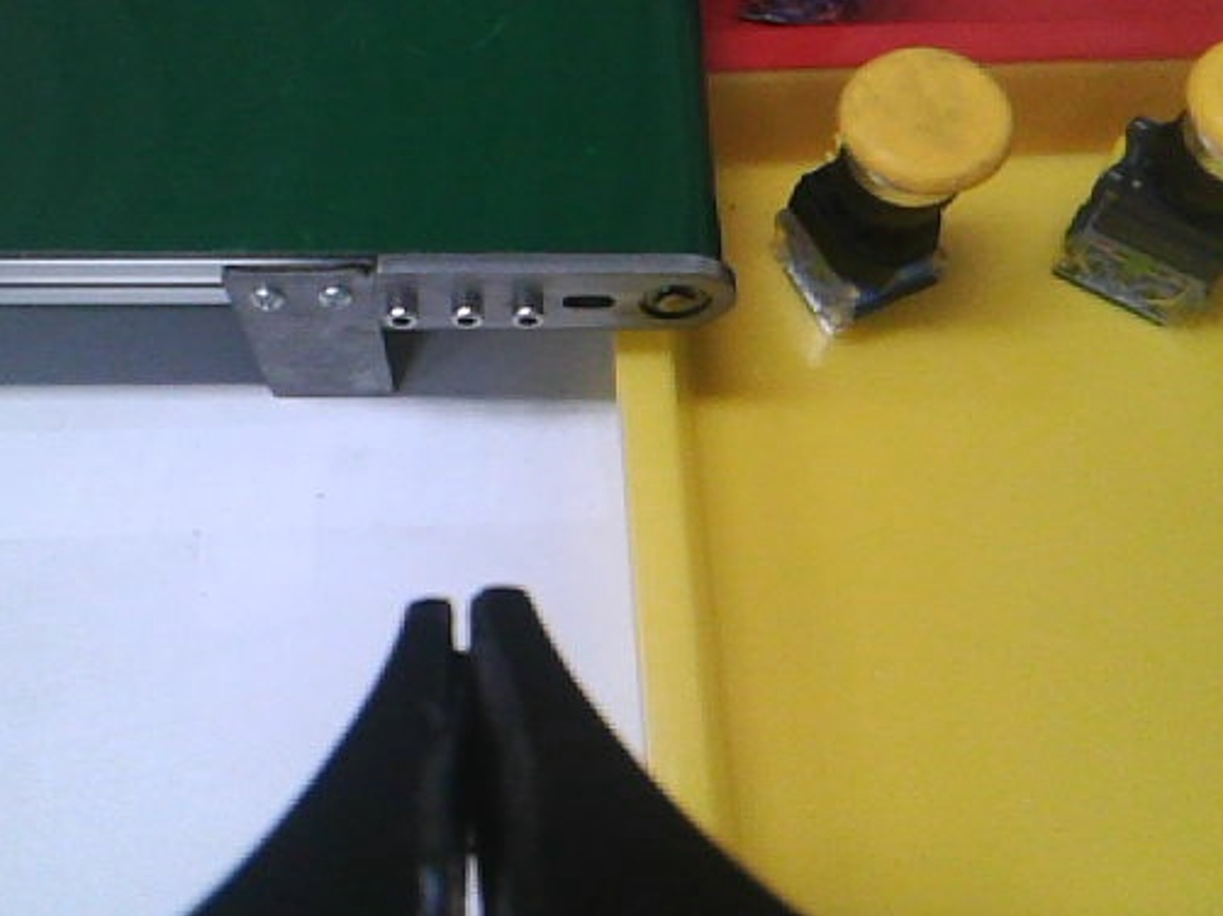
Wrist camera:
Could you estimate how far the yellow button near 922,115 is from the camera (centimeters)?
26.5 centimeters
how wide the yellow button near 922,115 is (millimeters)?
37 millimeters
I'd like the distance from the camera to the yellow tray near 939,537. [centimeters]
30.2 centimeters
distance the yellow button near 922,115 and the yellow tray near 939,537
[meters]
0.107 meters
